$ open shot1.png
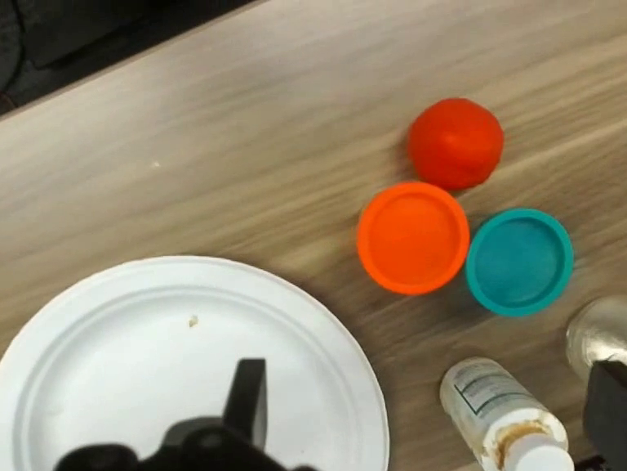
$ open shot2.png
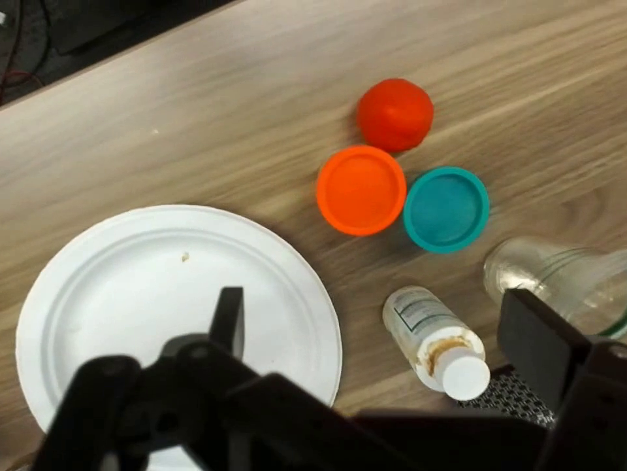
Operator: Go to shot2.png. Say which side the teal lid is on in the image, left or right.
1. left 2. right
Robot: 2
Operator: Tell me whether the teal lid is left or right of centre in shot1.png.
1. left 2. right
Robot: 2
